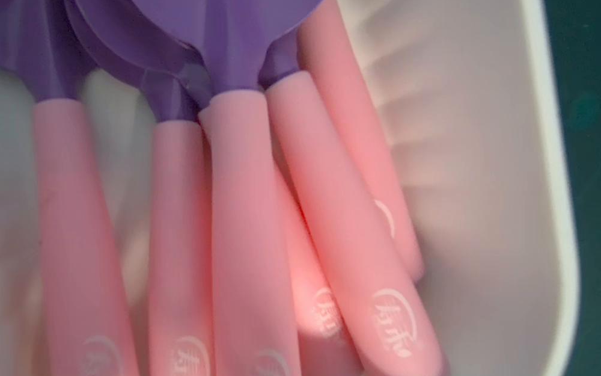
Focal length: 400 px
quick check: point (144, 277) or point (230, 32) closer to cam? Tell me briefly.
Looks like point (230, 32).
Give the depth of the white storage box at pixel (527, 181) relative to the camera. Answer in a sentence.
It's roughly 12.0 cm from the lens.
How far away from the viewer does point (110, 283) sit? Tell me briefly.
11.1 cm from the camera.
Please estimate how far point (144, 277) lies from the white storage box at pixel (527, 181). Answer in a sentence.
That's roughly 11.8 cm.
